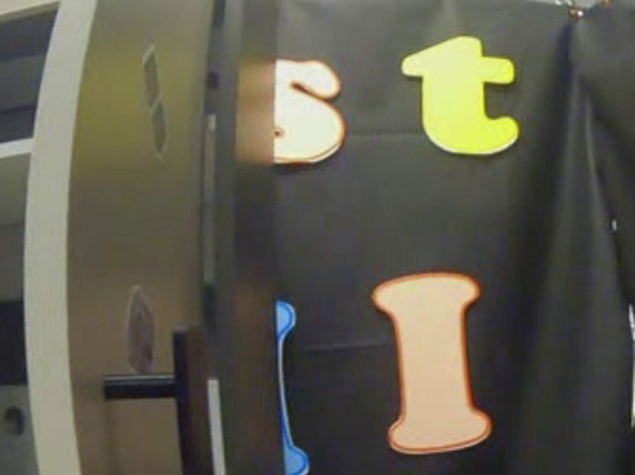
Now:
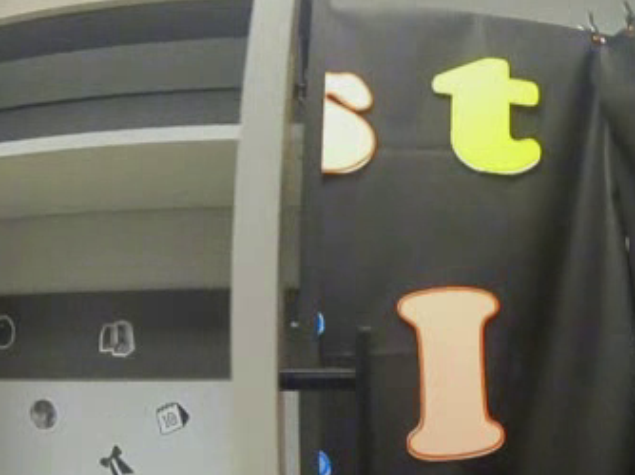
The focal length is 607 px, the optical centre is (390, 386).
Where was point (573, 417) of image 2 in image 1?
[565, 404]
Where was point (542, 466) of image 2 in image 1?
[534, 457]
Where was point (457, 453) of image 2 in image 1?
[441, 445]
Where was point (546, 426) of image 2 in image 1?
[537, 415]
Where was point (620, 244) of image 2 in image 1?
[606, 222]
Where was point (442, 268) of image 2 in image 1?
[418, 255]
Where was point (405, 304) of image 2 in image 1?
[381, 294]
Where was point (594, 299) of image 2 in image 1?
[581, 281]
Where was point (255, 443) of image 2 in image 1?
[53, 459]
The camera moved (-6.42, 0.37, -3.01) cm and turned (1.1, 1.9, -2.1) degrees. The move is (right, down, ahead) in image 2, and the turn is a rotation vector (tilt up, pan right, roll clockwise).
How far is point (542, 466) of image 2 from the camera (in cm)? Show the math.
Match in image 1: (534, 457)
Lens distortion: too large to triangulate
Depth ≈ 105.3 cm
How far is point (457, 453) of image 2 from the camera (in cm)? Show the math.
Match in image 1: (441, 445)
Lens distortion: too large to triangulate
Depth ≈ 103.4 cm
